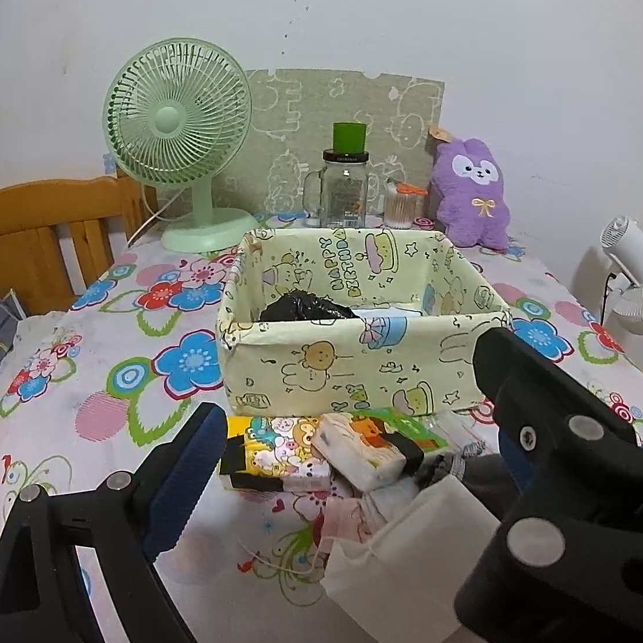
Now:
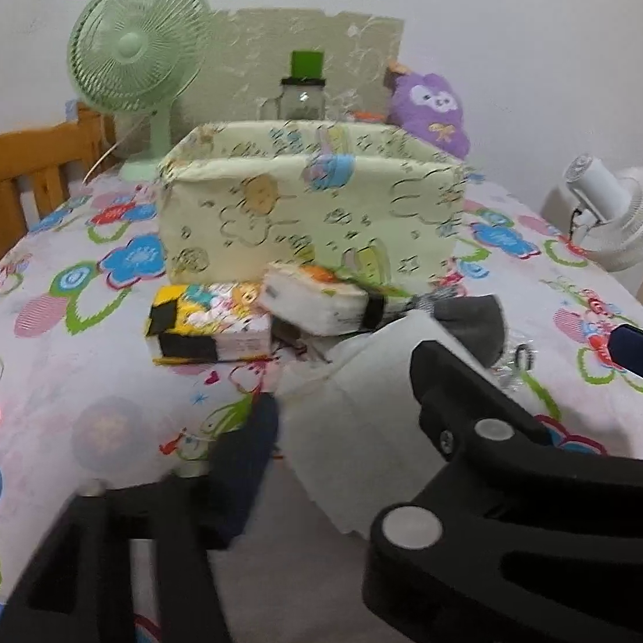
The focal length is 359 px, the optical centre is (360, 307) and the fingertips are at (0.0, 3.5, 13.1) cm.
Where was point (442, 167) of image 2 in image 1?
[489, 318]
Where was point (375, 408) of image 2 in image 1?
[415, 579]
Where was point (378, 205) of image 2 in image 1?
[428, 354]
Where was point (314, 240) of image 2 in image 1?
[367, 387]
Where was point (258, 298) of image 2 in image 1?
[315, 439]
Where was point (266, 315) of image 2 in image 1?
[325, 462]
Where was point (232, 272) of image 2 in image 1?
[292, 409]
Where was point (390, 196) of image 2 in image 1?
[439, 348]
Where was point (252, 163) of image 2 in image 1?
[311, 329]
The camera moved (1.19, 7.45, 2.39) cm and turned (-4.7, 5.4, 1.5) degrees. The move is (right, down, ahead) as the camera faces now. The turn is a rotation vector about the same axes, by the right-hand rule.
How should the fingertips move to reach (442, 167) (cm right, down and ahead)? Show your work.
Match in image 1: (489, 318)
Lens distortion: too large to triangulate
Depth by eye ≈ 20.9 cm
Right of the camera ≈ 5.1 cm
Down from the camera ≈ -8.8 cm
From the fingertips = (right, down, depth) - fingertips = (5.1, -8.8, 20.9) - (0.0, 3.5, 13.1) = (5.1, -12.3, 7.8) cm
Between the fingers? no
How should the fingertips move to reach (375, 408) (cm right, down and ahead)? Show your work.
Match in image 1: (415, 579)
Lens distortion: too large to triangulate
Depth by eye ≈ 12.9 cm
Right of the camera = (x - centre x) * depth / focal length = (375 - 360) * 12.9 / 359 = 0.5 cm
Down from the camera = (y - centre y) * depth / focal length = (408 - 307) * 12.9 / 359 = 3.6 cm
From the fingertips = (right, down, depth) - fingertips = (0.5, 3.6, 12.9) - (0.0, 3.5, 13.1) = (0.5, 0.1, -0.2) cm
Between the fingers? yes
